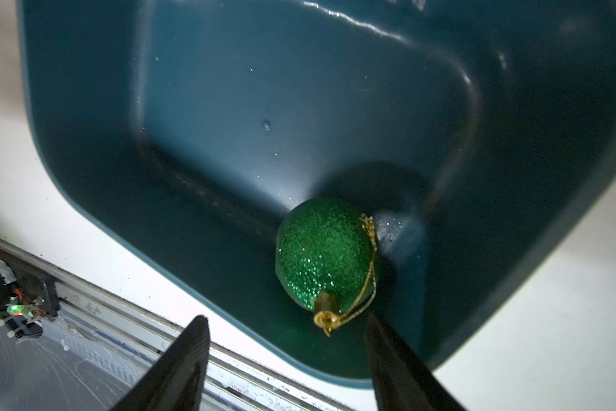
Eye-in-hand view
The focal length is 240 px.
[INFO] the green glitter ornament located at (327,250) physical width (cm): 6
